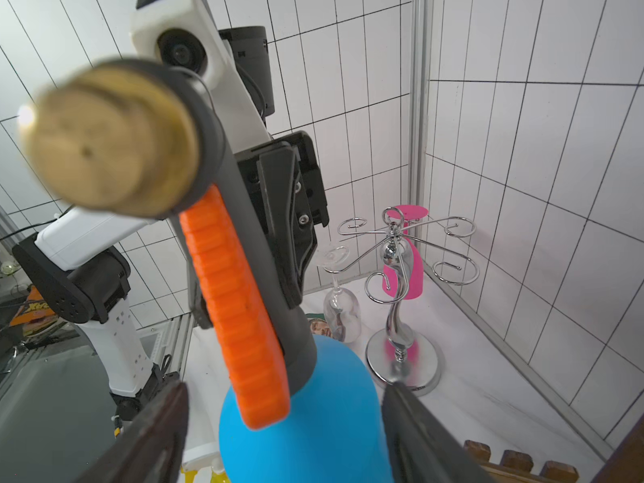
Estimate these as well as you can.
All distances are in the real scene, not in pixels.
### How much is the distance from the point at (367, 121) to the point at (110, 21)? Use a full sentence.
The point at (110, 21) lies at a distance from the point at (367, 121) of about 56.5 centimetres.

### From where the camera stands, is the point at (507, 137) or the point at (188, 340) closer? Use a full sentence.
Checking the point at (507, 137) against the point at (188, 340), the one with less depth is the point at (507, 137).

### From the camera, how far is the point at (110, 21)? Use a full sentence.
From where the picture was taken, the point at (110, 21) is about 44.1 centimetres away.

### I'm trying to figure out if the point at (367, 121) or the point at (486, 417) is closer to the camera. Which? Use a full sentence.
Of the point at (367, 121) and the point at (486, 417), the one in front from the camera's view is the point at (486, 417).

